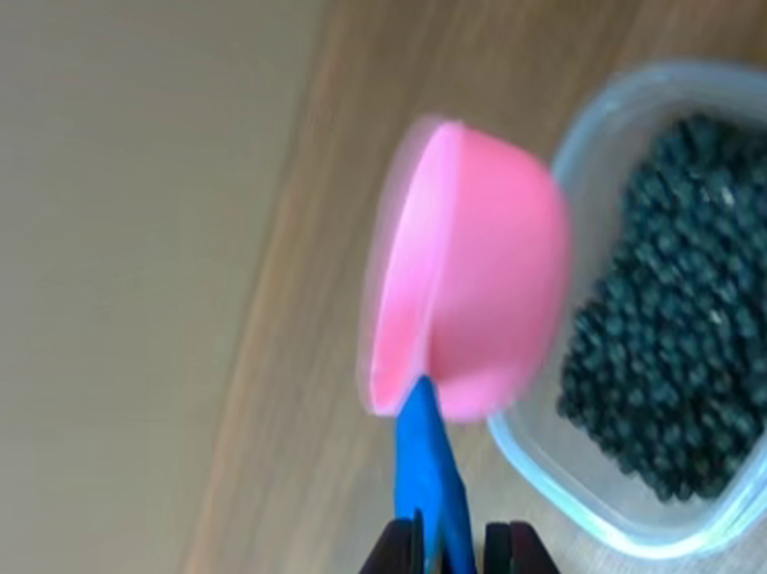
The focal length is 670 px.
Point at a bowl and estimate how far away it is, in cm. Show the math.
Pixel: (650, 527)
Endpoints: (647, 556), (766, 72)
Size in the image = sqrt((766 - 647)^2 + (556 - 72)^2) = 498 px
True size: about 15.6 cm
Depth = focal length * true size / size in the image = 670 * 15.6 / 498 = 21.0 cm
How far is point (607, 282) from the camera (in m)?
0.274
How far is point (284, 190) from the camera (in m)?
0.503
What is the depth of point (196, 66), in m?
0.434
